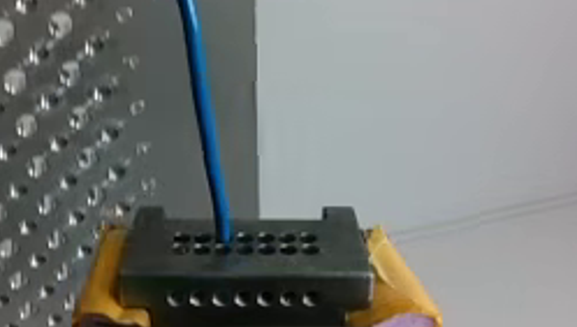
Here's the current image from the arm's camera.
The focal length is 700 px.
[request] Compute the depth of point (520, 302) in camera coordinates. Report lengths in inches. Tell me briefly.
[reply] The distance from the camera to point (520, 302) is 48.1 in.
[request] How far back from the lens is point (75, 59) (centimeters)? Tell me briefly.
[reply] Measured from the camera, point (75, 59) is 25.3 cm away.
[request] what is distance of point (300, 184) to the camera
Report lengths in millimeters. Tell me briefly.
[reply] From the lens, point (300, 184) is about 1228 mm away.
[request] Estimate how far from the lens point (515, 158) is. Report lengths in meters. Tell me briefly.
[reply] From the lens, point (515, 158) is about 1.348 m away.
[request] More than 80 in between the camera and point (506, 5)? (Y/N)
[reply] N
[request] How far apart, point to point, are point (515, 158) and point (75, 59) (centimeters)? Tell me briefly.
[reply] The estimated distance from point (75, 59) to point (515, 158) is 120.5 cm.
